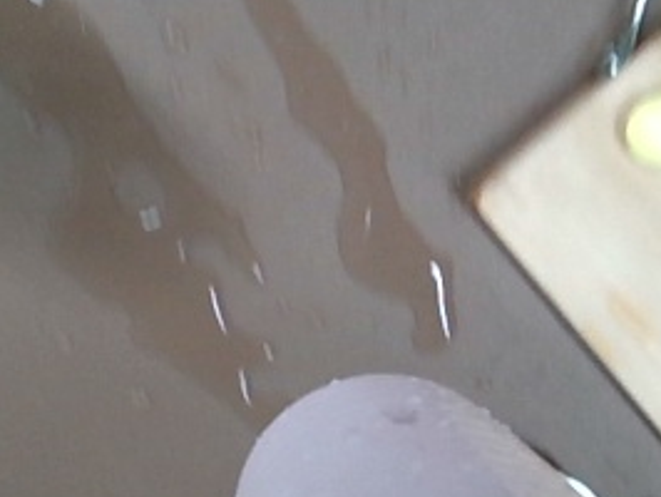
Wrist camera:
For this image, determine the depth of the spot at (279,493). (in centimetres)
around 15.9 centimetres
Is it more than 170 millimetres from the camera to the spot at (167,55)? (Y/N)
Y
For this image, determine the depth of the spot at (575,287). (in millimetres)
around 338 millimetres
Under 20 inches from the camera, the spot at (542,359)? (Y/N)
Y
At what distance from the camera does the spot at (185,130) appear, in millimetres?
around 331 millimetres
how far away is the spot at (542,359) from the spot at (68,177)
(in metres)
around 0.183 metres
